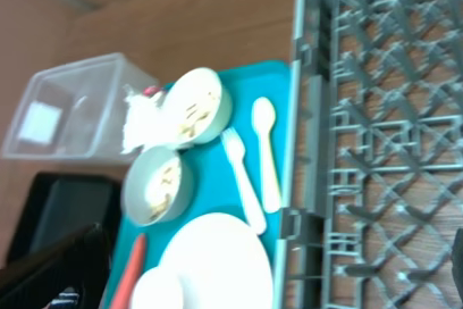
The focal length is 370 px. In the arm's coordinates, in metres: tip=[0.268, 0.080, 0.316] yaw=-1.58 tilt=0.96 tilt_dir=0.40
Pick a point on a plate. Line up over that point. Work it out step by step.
Plate: pixel (213, 256)
Spot straight below the gripper: (445, 265)
Offset right in the image ≈ -0.286 m
Offset up in the image ≈ 0.013 m
Image right, in the arm's axes = (cos(yaw), sin(yaw)) = (cos(-1.58), sin(-1.58)) = (-0.009, -1.000)
Image up, in the arm's axes = (-sin(yaw), cos(yaw)) = (1.000, -0.009)
Move = offset right * image right + offset up * image up = -0.286 * (-0.009, -1.000) + 0.013 * (1.000, -0.009) = (0.016, 0.286) m
New position = tip + move = (0.268, 0.080) + (0.016, 0.286) = (0.284, 0.366) m
Distance to move = sqrt(0.016^2 + 0.286^2) = 0.286 m
Lined up before moving (within 0.02 m)? 0.286 >= 0.02, so no
